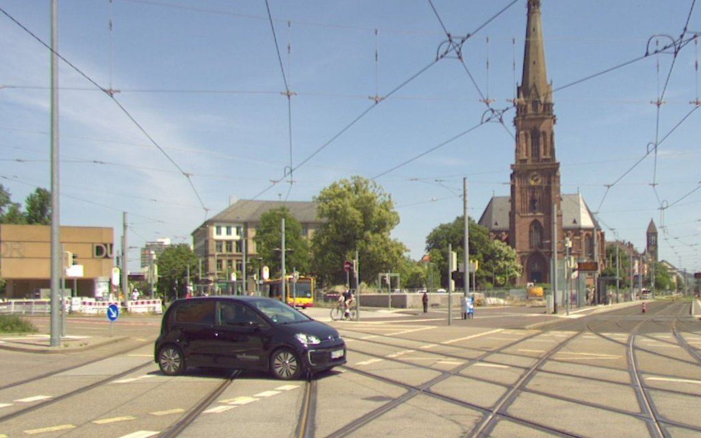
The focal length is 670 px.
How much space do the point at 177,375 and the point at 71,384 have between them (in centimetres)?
175

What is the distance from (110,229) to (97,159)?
44.8 meters

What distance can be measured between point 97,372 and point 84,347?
6.76m

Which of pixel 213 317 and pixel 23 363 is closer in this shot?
pixel 213 317

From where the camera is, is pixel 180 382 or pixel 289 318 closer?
pixel 180 382

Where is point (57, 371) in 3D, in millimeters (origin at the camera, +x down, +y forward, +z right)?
(2847, 13246, -5545)

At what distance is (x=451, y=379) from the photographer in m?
10.7

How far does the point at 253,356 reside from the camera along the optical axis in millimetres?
11876

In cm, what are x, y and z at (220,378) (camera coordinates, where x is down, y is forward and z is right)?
(270, 1177, -224)

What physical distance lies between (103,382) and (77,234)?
5744cm

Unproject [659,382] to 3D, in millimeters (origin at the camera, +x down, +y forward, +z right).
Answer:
(2412, 9701, 4707)

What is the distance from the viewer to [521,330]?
24.2m

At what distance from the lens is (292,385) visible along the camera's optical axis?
10439 millimetres

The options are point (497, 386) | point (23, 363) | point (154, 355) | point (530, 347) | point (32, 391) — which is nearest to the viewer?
point (497, 386)

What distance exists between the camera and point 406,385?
394 inches

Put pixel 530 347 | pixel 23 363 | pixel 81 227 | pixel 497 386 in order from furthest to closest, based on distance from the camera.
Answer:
pixel 81 227 → pixel 530 347 → pixel 23 363 → pixel 497 386

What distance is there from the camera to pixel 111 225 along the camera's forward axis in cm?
6581

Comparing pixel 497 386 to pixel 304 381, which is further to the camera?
pixel 304 381

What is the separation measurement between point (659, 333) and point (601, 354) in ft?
27.5

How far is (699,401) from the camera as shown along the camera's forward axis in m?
7.97

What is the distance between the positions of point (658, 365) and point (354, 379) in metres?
5.85

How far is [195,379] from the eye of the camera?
11.6m

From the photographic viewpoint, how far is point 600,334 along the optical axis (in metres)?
21.8
